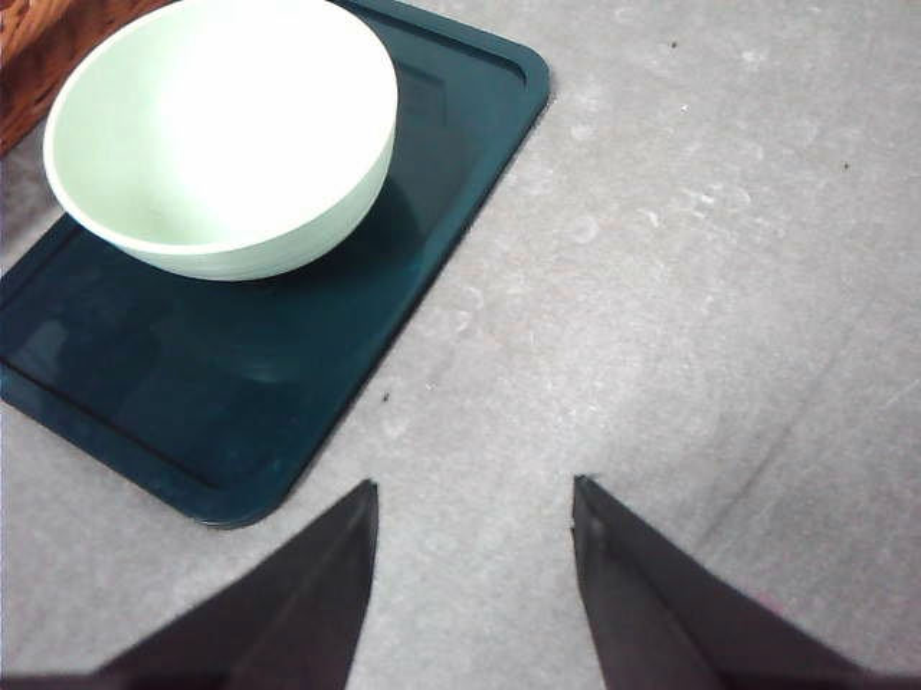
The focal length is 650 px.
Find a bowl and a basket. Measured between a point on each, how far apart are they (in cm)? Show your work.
Bowl: at (223, 137), depth ~ 29.8 cm
Basket: at (43, 43), depth ~ 30.2 cm
Difference across the image ~ 9.7 cm
Depth difference = 30.2 - 29.8 = 0.4 cm
Straight-line distance = sqrt(difference across the image**2 + depth difference**2) = sqrt(9.7**2 + 0.4**2) = 9.7 cm
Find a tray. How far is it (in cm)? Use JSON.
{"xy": [174, 417], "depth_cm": 25.7}
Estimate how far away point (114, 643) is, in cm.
22.5
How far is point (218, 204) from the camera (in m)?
0.294
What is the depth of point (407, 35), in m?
0.345
